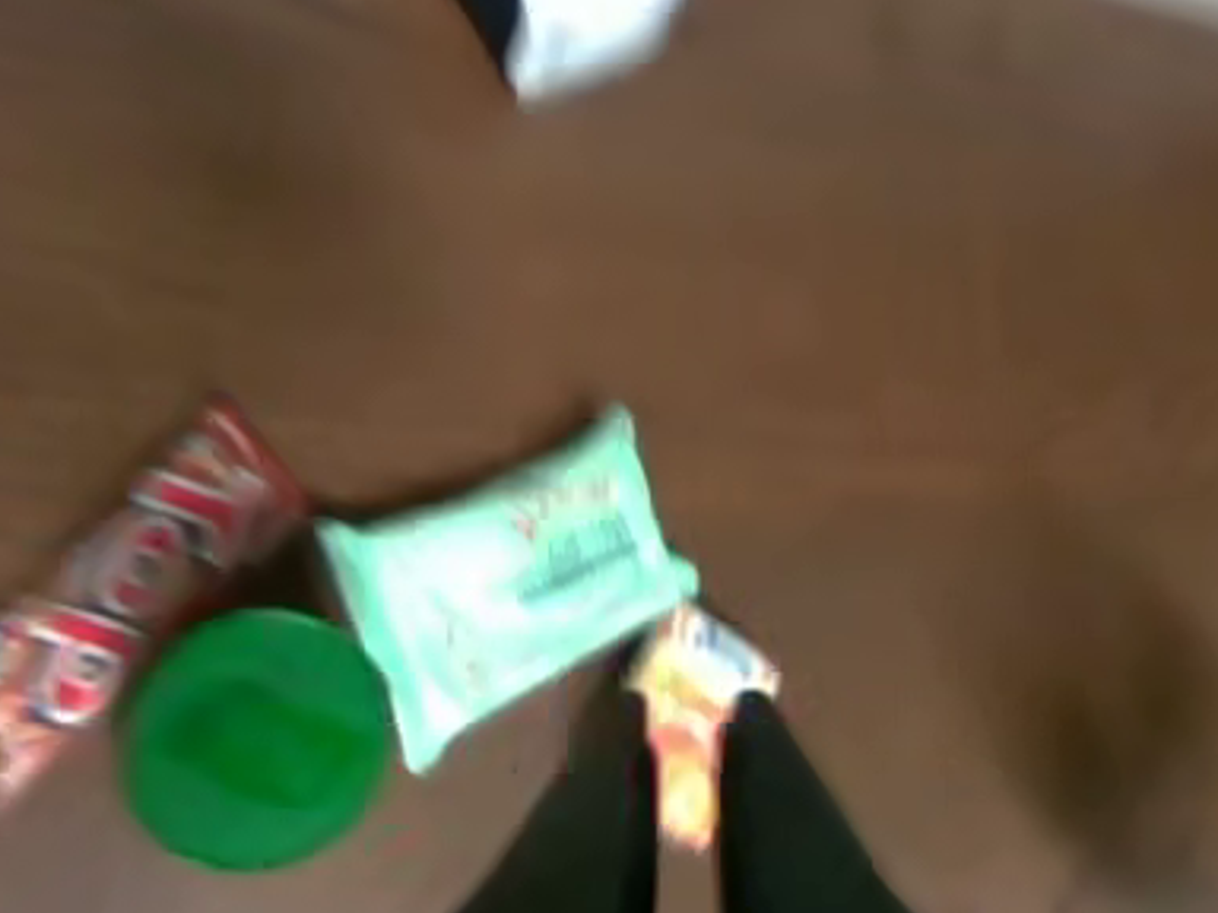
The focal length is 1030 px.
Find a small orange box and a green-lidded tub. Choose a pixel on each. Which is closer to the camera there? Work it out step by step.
Small orange box: at (702, 664), depth: about 39.0 cm
Green-lidded tub: at (252, 740), depth: about 26.3 cm
Compare the depths: 26.3 < 39.0
Closer: green-lidded tub
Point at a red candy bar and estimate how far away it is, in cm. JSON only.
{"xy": [4, 683], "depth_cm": 30.3}
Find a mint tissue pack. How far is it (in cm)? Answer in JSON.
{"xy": [502, 588], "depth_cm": 36.2}
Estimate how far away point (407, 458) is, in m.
0.389
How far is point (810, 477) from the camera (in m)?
0.476
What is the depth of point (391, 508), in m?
0.381
